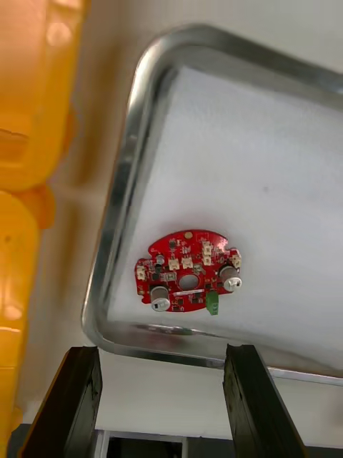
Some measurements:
If you swept your gaze across the photo from one side edge to the other, which edge, left or right, should you start from to reach the metal tray at [118, 235] as late as possible? -> Right
If the robot turns its camera a little to the left, does the metal tray at [118, 235] move toward the middle of the view? -> Yes
